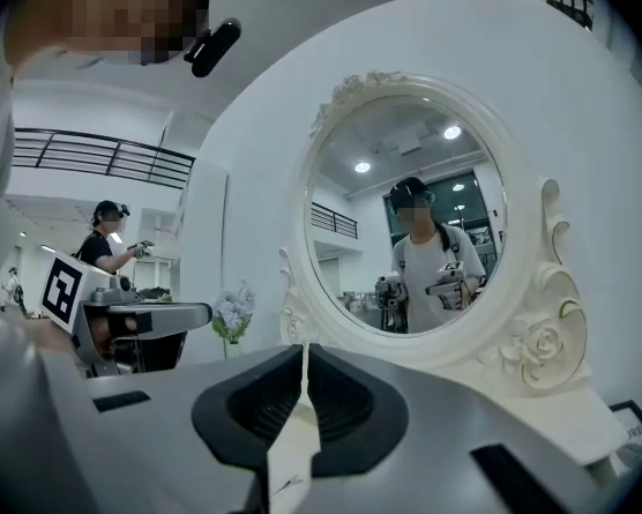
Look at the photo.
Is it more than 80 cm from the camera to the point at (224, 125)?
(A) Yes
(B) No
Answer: A
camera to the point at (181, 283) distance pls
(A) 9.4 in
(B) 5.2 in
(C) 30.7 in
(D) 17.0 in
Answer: C
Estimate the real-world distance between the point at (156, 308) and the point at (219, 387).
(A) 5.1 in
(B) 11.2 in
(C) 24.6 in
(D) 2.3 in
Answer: A
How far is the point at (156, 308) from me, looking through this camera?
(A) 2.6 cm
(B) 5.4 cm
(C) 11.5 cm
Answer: C
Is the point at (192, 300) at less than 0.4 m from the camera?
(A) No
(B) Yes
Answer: A
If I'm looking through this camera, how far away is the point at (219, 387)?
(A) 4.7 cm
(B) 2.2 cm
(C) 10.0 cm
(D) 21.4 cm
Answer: A
